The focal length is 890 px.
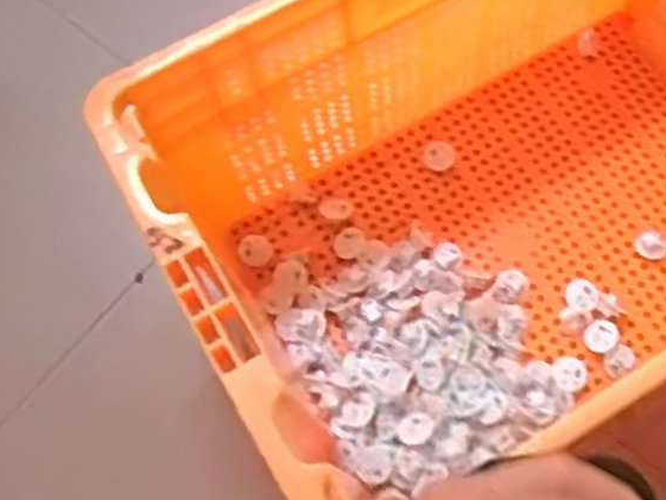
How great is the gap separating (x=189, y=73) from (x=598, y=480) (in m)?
0.465

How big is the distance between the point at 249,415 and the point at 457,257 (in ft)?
1.309

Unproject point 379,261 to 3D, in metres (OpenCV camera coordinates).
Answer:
(0.049, 0.011, 0.912)

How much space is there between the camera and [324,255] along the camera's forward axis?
0.924 meters

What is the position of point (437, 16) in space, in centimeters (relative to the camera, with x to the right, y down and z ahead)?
(9.7, -21.5, 80.5)

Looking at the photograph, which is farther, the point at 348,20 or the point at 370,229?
the point at 370,229

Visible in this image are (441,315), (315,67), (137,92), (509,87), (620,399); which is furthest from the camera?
(509,87)

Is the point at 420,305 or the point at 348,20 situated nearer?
the point at 348,20

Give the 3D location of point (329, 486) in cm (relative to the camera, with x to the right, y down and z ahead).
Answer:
(0.0, 14.8, 57.4)

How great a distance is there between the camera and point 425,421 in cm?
83.5

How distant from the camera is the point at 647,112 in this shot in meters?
0.946

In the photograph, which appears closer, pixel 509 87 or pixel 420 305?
pixel 420 305

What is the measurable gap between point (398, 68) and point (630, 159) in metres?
0.282

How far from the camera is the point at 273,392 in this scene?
1.910 feet

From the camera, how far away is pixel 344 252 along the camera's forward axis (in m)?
0.922

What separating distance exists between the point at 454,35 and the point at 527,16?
0.108 metres

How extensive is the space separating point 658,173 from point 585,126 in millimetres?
94

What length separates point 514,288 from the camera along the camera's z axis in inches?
34.92

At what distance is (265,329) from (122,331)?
19.4 cm

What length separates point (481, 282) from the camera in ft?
2.929

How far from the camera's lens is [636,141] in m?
0.937

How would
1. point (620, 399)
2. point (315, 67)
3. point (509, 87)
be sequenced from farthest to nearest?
point (509, 87)
point (315, 67)
point (620, 399)

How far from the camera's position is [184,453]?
1.089m
